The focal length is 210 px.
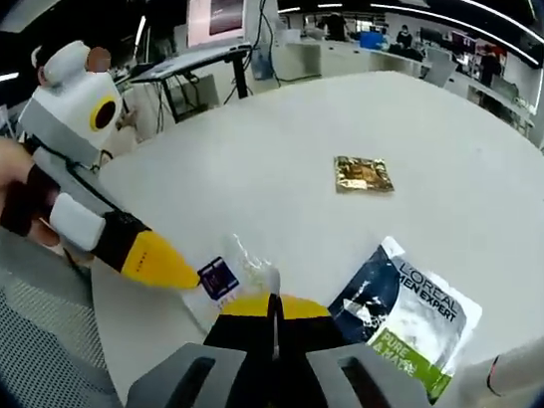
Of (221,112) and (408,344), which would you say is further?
(221,112)

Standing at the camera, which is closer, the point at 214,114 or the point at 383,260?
the point at 383,260

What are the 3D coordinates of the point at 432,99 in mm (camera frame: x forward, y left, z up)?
(445, -489, 322)

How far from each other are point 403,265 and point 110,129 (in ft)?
0.850

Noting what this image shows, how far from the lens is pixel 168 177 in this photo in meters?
0.264

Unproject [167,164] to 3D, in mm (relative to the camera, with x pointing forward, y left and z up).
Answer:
(289, 157, 59)

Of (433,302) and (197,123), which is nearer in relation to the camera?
(433,302)

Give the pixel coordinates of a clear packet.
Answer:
(232, 274)

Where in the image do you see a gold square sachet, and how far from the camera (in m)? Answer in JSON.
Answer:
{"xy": [364, 174], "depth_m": 0.222}

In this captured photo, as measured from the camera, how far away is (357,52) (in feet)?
5.933

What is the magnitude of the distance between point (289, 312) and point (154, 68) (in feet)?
2.345

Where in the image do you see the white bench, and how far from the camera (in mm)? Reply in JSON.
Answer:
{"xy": [440, 131], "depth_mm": 294}

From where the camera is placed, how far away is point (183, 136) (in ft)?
1.160

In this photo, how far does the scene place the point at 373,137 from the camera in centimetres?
28.1

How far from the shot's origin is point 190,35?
530 mm

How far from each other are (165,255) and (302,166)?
184mm

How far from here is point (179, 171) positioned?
0.270 m

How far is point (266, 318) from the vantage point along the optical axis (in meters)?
0.082

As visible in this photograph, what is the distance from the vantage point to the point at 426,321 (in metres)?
0.101

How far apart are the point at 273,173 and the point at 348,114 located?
0.216 meters
